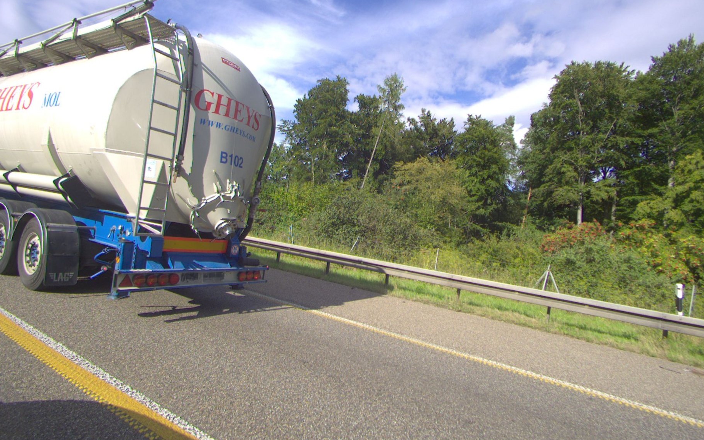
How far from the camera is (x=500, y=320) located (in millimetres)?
7989

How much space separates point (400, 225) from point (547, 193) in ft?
146

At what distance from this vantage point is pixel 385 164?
78393mm

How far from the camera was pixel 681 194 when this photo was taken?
81.2 ft

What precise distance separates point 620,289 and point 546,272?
285 cm

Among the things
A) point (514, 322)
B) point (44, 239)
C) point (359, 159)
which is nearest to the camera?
point (44, 239)

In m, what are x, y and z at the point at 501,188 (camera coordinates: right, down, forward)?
(21.86, -4.40, 55.50)

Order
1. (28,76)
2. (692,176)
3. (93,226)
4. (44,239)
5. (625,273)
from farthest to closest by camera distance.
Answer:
(692,176)
(625,273)
(28,76)
(93,226)
(44,239)

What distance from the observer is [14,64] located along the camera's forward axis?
7253mm

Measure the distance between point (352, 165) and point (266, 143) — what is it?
57233mm

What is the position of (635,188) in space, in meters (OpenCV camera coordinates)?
(40.03, -4.21, 53.33)

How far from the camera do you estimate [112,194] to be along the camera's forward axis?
543cm

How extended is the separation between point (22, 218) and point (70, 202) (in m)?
1.18

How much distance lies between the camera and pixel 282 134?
19.6 feet

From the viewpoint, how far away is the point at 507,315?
27.8ft

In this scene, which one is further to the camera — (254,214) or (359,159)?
(359,159)

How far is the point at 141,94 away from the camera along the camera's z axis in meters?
4.49

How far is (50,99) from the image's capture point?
17.7 ft

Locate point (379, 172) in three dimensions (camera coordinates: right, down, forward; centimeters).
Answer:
(555, -913, 7591)

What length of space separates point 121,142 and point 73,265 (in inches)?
77.2

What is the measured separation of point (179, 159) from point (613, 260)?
50.1 feet

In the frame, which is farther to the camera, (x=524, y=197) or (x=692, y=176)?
(x=524, y=197)

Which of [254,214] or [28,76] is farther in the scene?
[28,76]
